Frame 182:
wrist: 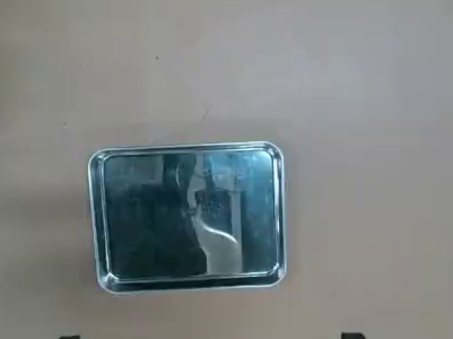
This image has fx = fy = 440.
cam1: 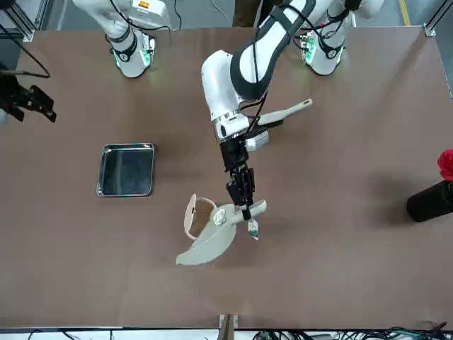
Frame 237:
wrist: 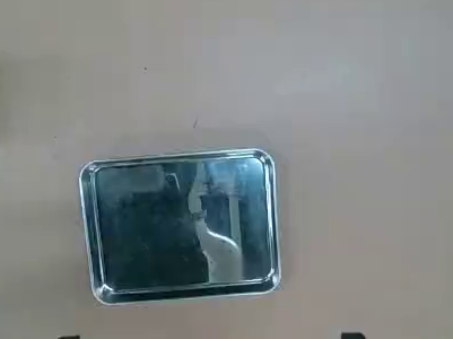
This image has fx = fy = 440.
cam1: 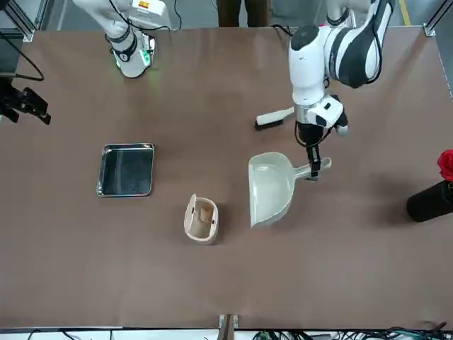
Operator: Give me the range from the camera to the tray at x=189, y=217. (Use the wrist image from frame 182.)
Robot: 614 millimeters
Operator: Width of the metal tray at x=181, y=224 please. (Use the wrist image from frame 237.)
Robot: 270 millimeters
